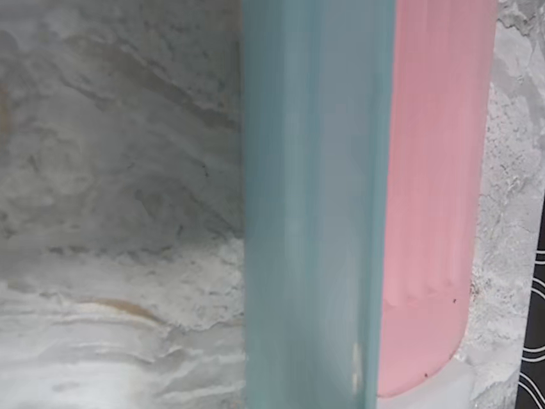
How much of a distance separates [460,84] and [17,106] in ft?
0.509

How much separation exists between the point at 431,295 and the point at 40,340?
0.488 ft

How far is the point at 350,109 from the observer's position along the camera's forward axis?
0.074 metres

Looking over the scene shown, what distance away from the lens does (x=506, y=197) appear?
0.838 ft

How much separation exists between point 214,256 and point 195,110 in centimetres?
4.1

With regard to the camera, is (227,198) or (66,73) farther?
(227,198)

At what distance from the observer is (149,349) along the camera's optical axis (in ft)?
0.420

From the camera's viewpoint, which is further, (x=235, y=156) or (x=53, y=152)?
(x=235, y=156)

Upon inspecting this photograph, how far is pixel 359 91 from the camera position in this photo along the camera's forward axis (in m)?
0.074

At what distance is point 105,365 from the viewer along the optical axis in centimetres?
12.2

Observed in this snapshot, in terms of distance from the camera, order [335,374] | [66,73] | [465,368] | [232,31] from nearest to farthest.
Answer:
[335,374] < [66,73] < [232,31] < [465,368]

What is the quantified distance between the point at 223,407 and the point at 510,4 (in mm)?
238

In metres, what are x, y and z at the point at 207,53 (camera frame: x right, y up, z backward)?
(-0.017, 0.039, -0.129)

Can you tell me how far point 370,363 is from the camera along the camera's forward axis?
7.7 centimetres

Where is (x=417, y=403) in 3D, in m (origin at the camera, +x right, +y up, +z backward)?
(0.067, -0.085, -0.184)

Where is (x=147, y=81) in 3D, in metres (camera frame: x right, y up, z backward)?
(-0.031, 0.029, -0.120)

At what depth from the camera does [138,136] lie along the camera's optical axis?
0.395 feet

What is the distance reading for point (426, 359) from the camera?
0.635 feet

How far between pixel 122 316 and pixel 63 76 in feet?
0.189

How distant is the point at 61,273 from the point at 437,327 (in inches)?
6.32

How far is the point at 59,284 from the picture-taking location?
114 millimetres

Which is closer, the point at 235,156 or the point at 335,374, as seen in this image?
the point at 335,374

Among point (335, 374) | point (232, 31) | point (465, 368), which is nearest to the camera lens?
point (335, 374)
